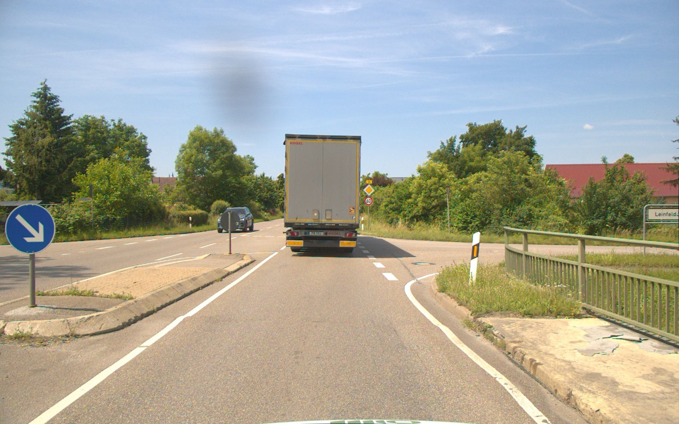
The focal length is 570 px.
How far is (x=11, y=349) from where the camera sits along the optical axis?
629 cm

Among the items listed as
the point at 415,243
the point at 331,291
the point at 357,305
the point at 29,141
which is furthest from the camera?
the point at 29,141

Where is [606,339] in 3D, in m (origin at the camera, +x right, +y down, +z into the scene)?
(2.76, 1.32, 6.03)

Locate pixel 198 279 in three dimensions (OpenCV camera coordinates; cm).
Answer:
(-287, 132, 1121)

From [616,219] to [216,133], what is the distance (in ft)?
166

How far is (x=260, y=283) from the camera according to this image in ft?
39.7

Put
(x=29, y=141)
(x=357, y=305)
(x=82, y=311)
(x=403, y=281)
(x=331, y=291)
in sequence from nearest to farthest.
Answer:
(x=82, y=311) → (x=357, y=305) → (x=331, y=291) → (x=403, y=281) → (x=29, y=141)

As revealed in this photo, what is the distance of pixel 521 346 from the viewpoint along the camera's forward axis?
599 centimetres

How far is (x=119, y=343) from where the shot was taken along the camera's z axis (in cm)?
640

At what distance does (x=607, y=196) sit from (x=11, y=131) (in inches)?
2395

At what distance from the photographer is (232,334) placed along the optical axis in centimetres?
695

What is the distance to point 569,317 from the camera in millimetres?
7335

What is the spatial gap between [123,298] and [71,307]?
38.3 inches

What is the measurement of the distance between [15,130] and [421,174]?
4588 centimetres

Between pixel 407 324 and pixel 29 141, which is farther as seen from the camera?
pixel 29 141

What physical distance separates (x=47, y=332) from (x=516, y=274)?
7.14 m

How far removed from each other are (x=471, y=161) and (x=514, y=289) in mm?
73393

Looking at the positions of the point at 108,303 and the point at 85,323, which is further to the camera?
the point at 108,303

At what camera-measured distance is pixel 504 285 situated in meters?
9.27

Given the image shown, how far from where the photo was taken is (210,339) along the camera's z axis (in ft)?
22.4

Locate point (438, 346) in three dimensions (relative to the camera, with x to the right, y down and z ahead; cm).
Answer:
(104, 146, 634)

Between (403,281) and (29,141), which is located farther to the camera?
(29,141)

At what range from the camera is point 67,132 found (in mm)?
64165
